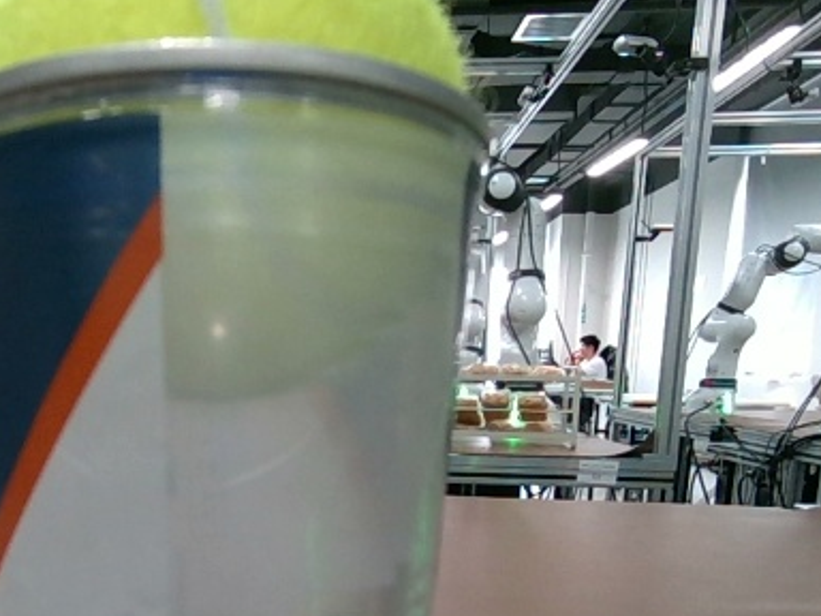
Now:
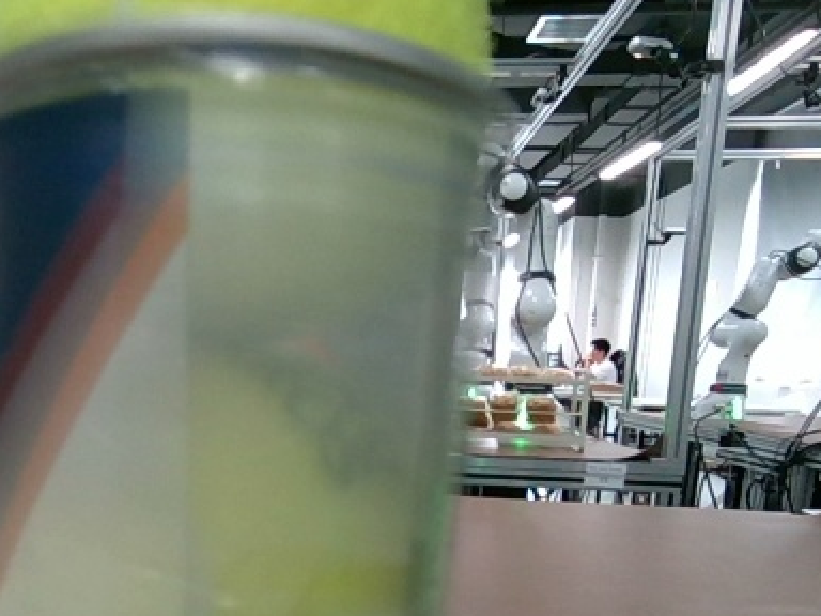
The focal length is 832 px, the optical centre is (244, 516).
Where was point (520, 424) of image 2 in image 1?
[512, 422]
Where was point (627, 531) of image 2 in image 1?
[620, 528]
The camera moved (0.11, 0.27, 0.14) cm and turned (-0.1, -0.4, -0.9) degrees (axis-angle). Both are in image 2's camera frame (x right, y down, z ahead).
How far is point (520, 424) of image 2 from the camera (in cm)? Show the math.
Match in image 1: (512, 422)
Lens distortion: small
Corrected for the turn = (512, 422) rotated by (0.1, 0.4, 0.9) degrees = (520, 425)
Parallax in y = 425 - 424 = 1 px, too small to triangulate
Depth by eye: about 201.6 cm
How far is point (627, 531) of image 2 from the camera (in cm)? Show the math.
Match in image 1: (620, 528)
Lens distortion: small
Corrected for the turn = (620, 528) rotated by (0.1, 0.4, 0.9) degrees = (627, 533)
Parallax in y = 533 - 531 = 2 px, too small to triangulate
Depth by eye: about 93.2 cm
